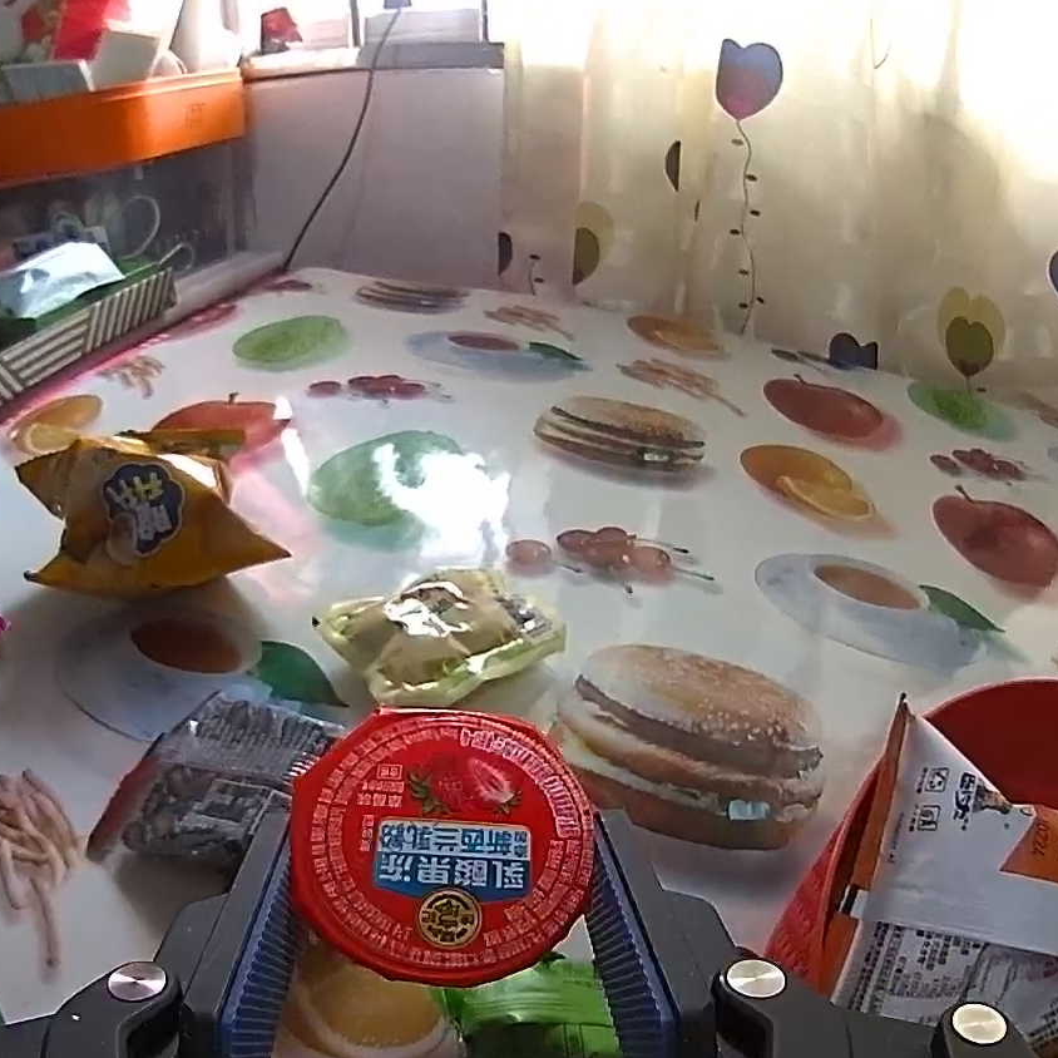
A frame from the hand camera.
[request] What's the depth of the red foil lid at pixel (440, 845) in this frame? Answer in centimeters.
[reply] Approx. 10.2 centimeters
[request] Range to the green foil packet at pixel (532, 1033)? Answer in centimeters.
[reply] Approx. 13.8 centimeters
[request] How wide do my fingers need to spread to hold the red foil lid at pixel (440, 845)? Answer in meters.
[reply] Approx. 0.041 meters
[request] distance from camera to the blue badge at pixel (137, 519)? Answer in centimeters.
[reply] Approx. 27.1 centimeters
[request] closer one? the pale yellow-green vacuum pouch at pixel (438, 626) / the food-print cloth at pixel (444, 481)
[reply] The pale yellow-green vacuum pouch
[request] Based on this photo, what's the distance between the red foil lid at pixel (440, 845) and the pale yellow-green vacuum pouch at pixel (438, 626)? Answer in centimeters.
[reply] Approx. 15.5 centimeters
